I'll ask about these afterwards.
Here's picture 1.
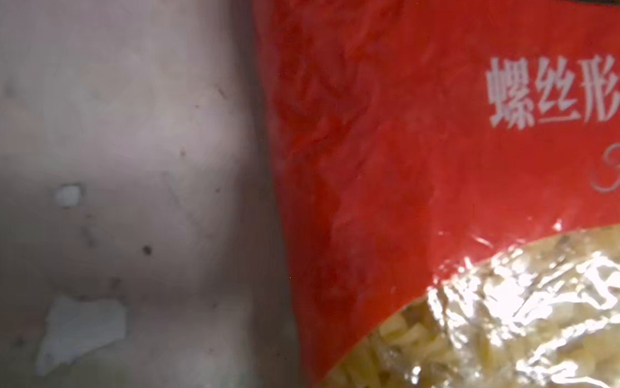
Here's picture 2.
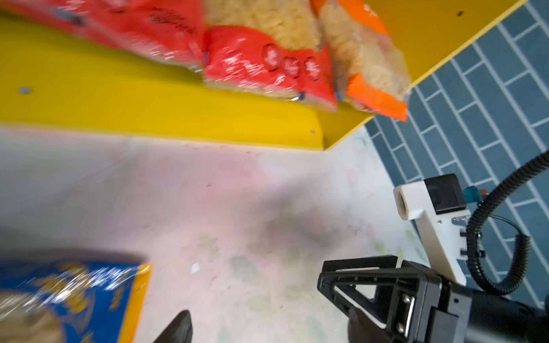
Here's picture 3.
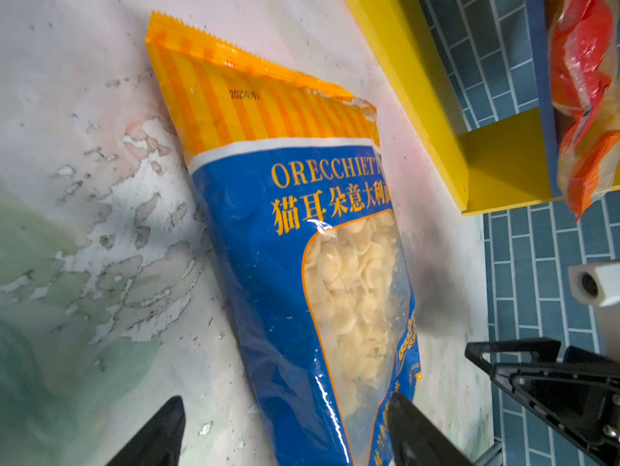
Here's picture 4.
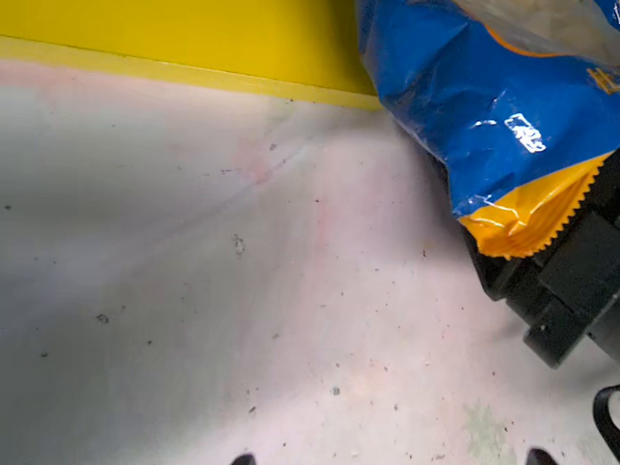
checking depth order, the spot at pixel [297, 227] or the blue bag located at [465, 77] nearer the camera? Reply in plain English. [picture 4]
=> In the depth comparison of the spot at pixel [297, 227] and the blue bag located at [465, 77], the closer one is the blue bag located at [465, 77].
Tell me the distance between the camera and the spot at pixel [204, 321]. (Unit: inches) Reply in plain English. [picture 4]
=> Looking through the camera, the spot at pixel [204, 321] is about 6.7 inches away.
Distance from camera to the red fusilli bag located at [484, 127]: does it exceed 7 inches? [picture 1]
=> No
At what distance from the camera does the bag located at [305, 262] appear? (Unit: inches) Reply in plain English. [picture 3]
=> The bag located at [305, 262] appears at a camera distance of 5.1 inches.
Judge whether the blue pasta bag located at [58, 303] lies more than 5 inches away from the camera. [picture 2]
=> Yes
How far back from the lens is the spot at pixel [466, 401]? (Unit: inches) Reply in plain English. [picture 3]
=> The distance between the lens and the spot at pixel [466, 401] is 18.6 inches.
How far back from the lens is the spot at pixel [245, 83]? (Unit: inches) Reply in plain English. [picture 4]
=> The spot at pixel [245, 83] is at a depth of 7.5 inches.
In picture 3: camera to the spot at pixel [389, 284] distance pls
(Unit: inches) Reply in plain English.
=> The spot at pixel [389, 284] appears at a camera distance of 7.6 inches.
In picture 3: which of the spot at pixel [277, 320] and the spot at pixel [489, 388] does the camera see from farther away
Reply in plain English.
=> Out of the spot at pixel [277, 320] and the spot at pixel [489, 388], the one further from the camera is the spot at pixel [489, 388].
